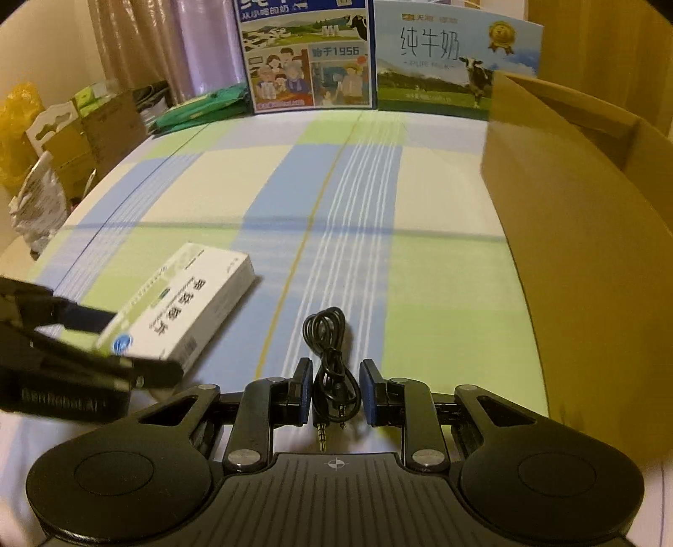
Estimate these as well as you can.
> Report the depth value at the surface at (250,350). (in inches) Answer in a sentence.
I'd say 7.9in.
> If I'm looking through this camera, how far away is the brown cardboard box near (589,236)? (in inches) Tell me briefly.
Depth: 4.7in.
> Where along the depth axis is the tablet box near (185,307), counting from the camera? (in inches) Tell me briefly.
Approximately 7.5in.
